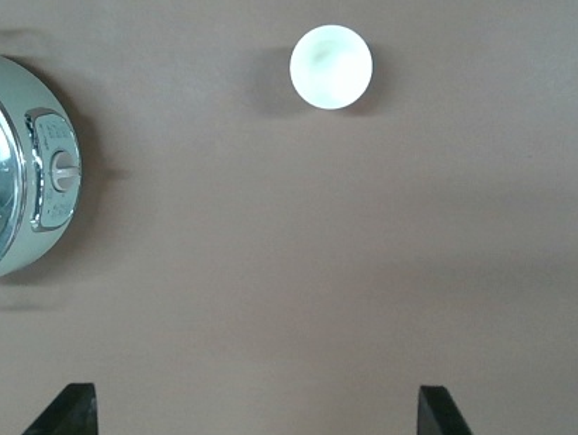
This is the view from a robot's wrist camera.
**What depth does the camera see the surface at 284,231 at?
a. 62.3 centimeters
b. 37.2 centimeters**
a

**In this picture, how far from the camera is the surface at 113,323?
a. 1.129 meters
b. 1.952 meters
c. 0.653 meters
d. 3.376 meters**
c

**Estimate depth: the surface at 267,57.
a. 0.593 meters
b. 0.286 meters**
a

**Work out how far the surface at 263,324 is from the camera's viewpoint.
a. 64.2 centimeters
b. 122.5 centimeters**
a

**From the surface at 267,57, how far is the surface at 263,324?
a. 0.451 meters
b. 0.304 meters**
b

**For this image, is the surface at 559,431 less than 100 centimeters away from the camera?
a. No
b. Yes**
b

